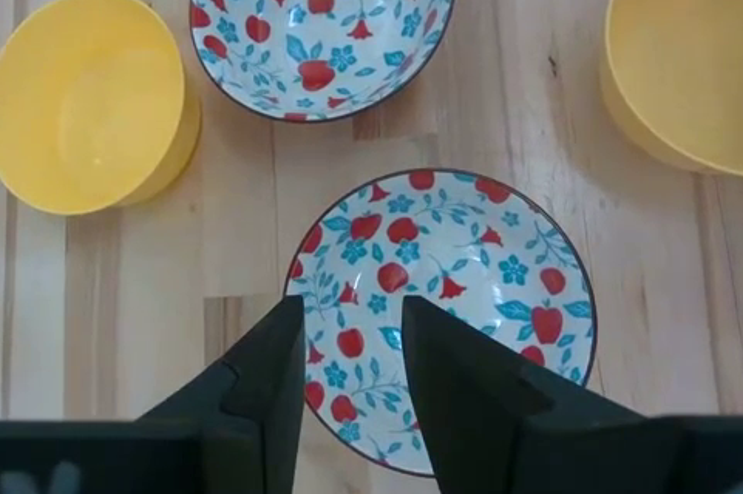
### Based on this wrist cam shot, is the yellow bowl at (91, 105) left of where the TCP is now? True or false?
True

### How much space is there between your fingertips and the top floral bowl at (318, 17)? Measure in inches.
8.2 inches

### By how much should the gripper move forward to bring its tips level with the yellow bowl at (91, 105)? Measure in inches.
8.4 inches

